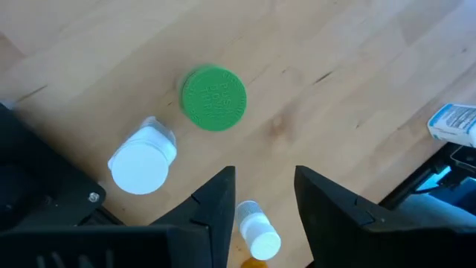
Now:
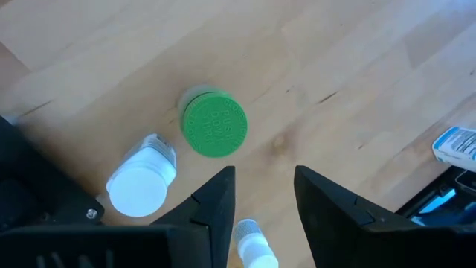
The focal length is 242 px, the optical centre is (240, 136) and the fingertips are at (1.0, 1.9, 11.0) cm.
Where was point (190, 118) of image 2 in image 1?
[189, 91]
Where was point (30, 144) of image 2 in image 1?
[29, 129]
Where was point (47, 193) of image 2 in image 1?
[48, 177]
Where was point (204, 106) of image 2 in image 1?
[202, 78]
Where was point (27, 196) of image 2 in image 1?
[28, 180]
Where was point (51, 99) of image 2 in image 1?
[48, 83]
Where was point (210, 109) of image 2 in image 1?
[209, 82]
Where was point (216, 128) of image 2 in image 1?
[215, 101]
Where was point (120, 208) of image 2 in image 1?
[123, 186]
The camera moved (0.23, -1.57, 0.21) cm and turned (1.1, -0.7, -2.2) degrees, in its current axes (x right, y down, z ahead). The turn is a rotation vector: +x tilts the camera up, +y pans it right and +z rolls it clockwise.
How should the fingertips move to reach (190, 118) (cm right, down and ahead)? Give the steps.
Same point in image 1: (189, 91)
Lens distortion: small
Without the rotation = (189, 91) rotated by (-1.1, 0.7, 2.2) degrees = (194, 94)
Shift in y = 94 - 118 = -24 px
Pixels from centre = 94 - 136 = -42 px
Depth = (focal length * move down - pixels from centre * move ahead) / shift = (242 * (-1.57) - (-42) * 0.21) / (-24) = (-379.94 - (-8.82)) / (-24) = -371.12 / (-24) = 15.5 cm
Right of the camera = (x - centre x) * depth / focal length = (190 - 240) * 15.5 / 242 = -3.2 cm
Down from the camera = (y - centre y) * depth / focal length = (118 - 136) * 15.5 / 242 = -1.2 cm
Offset = (right, down, depth) - fingertips = (-3.2, -1.2, 15.5) - (1.0, 1.9, 11.0) = (-4.2, -3.1, 4.5) cm
Would closing now pinch that exact spot? no
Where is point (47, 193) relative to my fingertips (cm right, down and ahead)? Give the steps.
Same point in image 1: (48, 177)
Lens distortion: small
Without the rotation = (48, 177) rotated by (-1.1, 0.7, 2.2) degrees = (51, 174)
Shift in y = 174 - 193 = -19 px
Pixels from centre = 174 - 136 = 38 px
Depth = (focal length * move down - pixels from centre * move ahead) / shift = (242 * (-1.57) - 38 * 0.21) / (-19) = (-379.94 - 7.98) / (-19) = -387.92 / (-19) = 20.4 cm
Right of the camera ~ -16.5 cm
Down from the camera ~ 4.8 cm
Offset = (right, down, depth) - fingertips = (-16.5, 4.8, 20.4) - (1.0, 1.9, 11.0) = (-17.5, 2.9, 9.4) cm
Would closing now pinch that exact spot? no
